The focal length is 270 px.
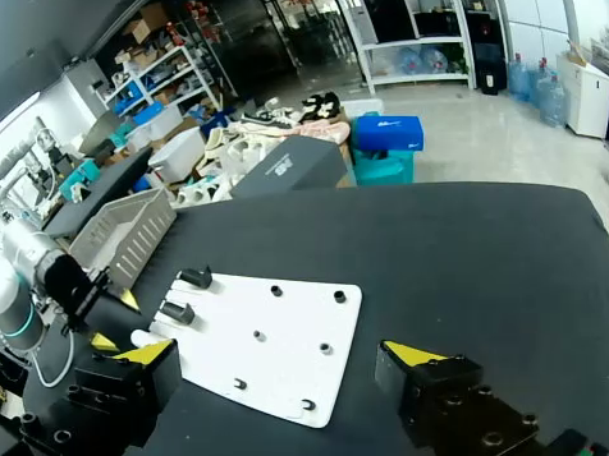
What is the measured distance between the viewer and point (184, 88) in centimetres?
319.7

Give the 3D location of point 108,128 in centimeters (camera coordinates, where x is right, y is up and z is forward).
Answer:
(-301.1, 164.5, 319.9)

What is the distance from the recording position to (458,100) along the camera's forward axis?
2.110m

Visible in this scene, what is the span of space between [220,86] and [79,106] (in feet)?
9.149

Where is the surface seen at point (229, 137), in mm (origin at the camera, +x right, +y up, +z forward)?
(-339, 427, 1171)

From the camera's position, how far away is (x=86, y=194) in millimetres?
1307

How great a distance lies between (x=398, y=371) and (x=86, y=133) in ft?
17.380

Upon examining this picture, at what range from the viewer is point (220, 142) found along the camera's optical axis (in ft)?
3.717

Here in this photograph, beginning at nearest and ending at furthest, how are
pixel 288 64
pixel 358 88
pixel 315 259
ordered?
1. pixel 315 259
2. pixel 358 88
3. pixel 288 64

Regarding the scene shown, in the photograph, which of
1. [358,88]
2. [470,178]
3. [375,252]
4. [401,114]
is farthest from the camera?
[358,88]

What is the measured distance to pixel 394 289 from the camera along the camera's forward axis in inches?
11.19

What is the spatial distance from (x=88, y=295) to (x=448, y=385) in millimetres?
435

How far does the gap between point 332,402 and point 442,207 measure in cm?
28.4

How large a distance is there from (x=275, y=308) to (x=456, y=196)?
294mm

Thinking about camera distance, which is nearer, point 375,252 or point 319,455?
point 319,455

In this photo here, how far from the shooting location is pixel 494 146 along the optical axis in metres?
1.526

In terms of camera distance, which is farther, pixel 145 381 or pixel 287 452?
pixel 287 452

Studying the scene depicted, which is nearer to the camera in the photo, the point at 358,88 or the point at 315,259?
the point at 315,259

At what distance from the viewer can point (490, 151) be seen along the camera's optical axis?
150.1cm

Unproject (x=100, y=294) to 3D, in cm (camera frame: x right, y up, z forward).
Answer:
(-30.3, -9.6, 31.0)

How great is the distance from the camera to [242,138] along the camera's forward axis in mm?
1105

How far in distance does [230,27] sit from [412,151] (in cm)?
359.5

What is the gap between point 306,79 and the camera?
12.312 ft
